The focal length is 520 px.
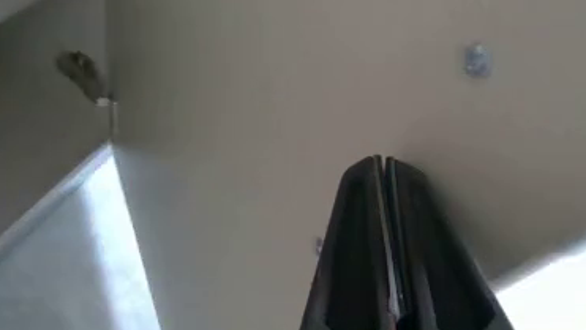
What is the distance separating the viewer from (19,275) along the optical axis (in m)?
0.702

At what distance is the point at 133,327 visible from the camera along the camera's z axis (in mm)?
707

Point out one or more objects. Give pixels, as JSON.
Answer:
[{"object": "pale panel", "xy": [553, 7]}]

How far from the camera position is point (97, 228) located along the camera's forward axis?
76.9cm

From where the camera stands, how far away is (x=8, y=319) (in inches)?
26.31

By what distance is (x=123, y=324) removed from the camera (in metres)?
0.705

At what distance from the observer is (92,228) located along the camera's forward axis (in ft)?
2.515

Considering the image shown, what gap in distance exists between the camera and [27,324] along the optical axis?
2.204 feet

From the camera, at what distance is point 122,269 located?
0.748 meters
